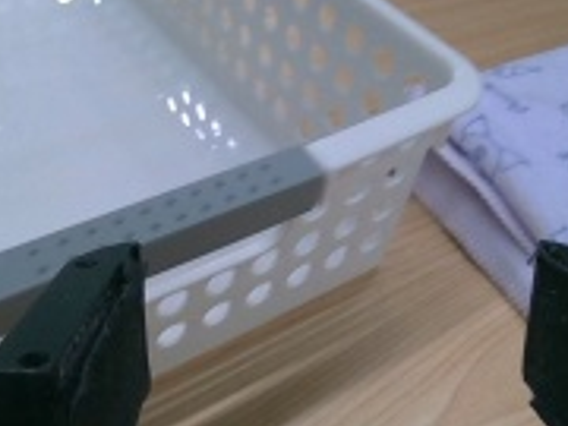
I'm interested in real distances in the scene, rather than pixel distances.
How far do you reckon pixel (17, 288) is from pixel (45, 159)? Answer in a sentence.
I get 15.6 cm.
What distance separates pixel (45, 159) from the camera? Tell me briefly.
Roughly 26.9 cm.
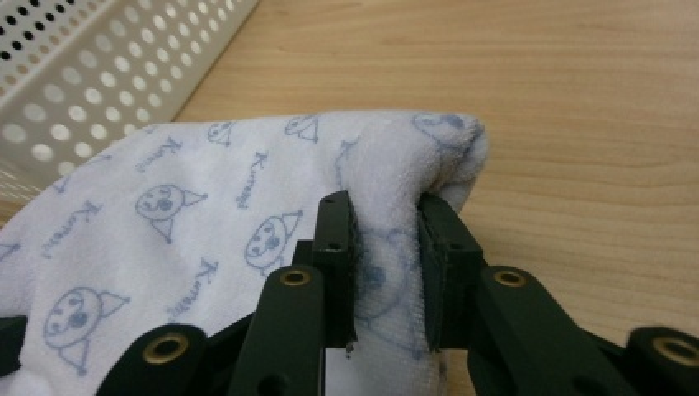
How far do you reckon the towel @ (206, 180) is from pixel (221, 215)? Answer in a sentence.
I get 2.8 cm.
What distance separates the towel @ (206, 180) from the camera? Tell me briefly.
Roughly 15.8 cm.
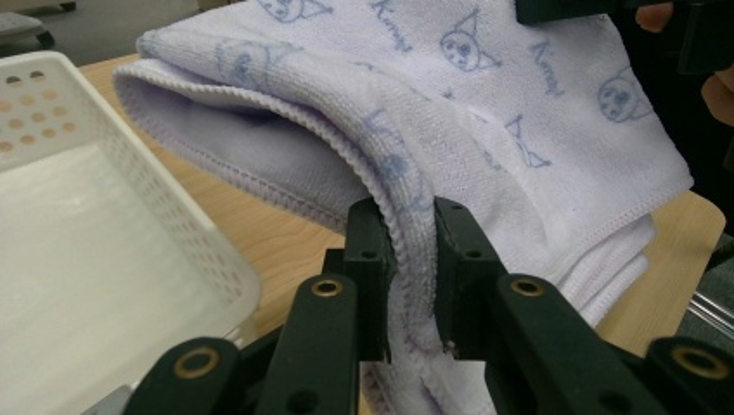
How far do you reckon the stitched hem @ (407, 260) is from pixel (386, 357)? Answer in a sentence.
I get 2.3 cm.
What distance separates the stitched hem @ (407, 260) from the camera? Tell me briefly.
Roughly 9.3 cm.
